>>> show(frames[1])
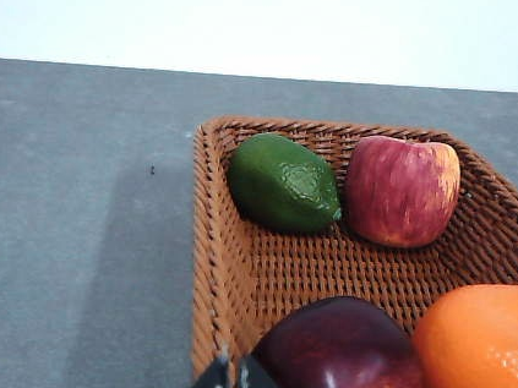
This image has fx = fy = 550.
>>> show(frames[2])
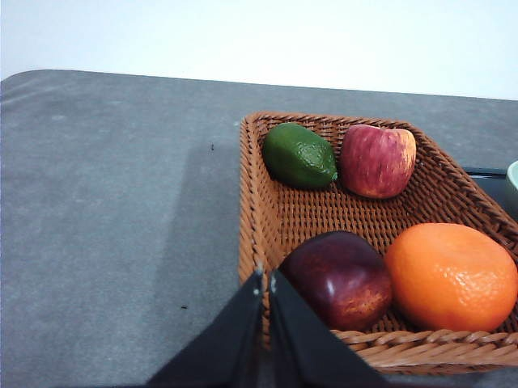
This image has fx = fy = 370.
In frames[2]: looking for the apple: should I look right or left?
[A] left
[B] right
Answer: [B]
